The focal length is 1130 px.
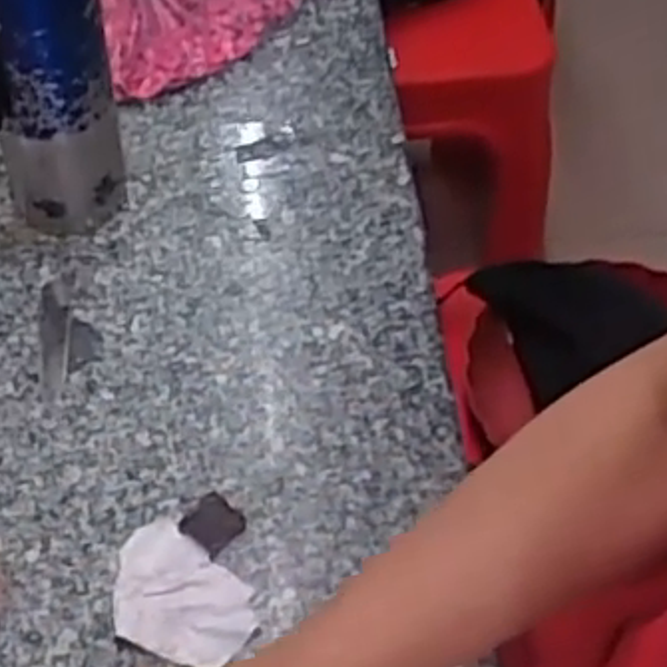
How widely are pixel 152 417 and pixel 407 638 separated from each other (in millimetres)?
286

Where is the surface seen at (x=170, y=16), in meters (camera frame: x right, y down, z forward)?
(-0.124, -0.240, 0.851)

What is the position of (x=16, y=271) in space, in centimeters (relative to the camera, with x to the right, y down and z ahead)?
(-21.4, -4.2, 74.6)

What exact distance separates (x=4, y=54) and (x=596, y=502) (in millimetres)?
413

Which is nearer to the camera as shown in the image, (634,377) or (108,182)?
(634,377)

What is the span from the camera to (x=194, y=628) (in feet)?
1.992

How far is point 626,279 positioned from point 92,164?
51.0 centimetres

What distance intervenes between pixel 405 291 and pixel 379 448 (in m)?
0.120

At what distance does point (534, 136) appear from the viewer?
4.476 feet

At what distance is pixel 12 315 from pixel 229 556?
8.82 inches

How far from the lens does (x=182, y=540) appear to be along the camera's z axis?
637 millimetres

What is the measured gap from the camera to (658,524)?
440 millimetres

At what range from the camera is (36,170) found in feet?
2.310

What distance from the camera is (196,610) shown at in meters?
0.613

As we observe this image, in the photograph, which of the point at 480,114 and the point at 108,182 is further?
the point at 480,114

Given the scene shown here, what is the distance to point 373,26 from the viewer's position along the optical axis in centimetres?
90.5

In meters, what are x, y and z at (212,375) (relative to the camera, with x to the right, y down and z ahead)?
(-0.077, 0.026, 0.708)

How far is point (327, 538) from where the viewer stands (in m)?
0.648

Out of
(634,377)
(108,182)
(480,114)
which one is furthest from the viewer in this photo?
(480,114)

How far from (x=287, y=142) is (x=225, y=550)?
1.063 ft

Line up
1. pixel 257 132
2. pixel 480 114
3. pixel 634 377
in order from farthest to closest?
pixel 480 114 → pixel 257 132 → pixel 634 377

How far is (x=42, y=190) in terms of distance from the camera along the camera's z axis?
2.374ft

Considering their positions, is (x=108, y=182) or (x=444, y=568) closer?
(x=444, y=568)
